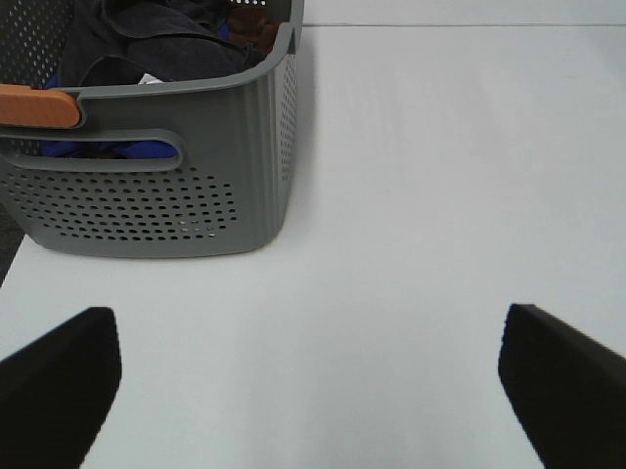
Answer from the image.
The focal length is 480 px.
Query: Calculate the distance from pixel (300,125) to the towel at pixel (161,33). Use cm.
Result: 17.3 centimeters
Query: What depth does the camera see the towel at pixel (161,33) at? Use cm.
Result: 48.1 centimeters
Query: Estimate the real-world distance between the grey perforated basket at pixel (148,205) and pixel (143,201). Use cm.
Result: 0.6 centimeters
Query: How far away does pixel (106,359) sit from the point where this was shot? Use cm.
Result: 11.2 centimeters
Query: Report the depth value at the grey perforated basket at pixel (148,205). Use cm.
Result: 36.8 centimeters
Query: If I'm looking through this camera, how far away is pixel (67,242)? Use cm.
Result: 41.7 centimeters
